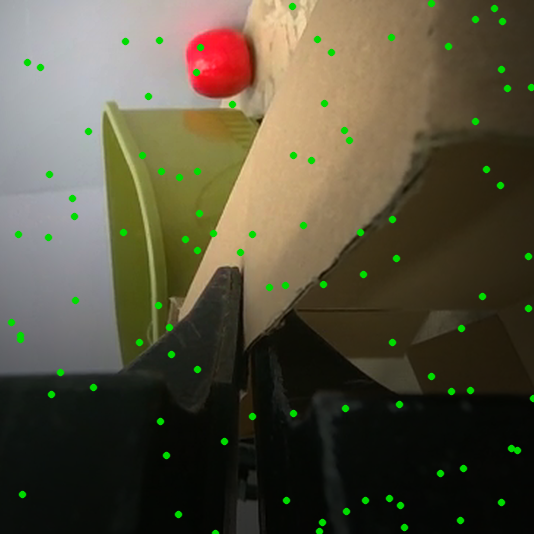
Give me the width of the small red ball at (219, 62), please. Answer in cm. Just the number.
7.5
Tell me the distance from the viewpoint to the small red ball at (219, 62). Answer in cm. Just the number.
61.0
